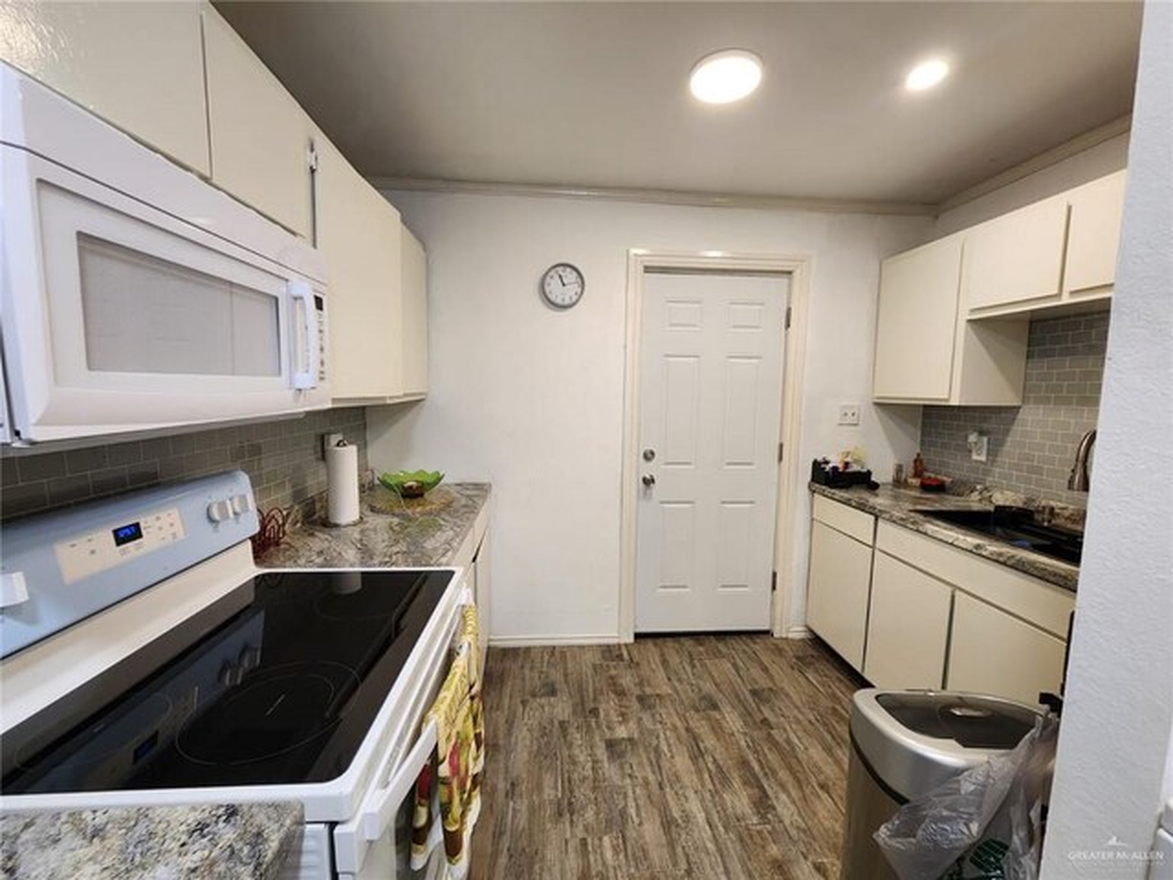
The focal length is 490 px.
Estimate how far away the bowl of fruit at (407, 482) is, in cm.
207.6
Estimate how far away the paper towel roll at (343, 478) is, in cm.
177.2
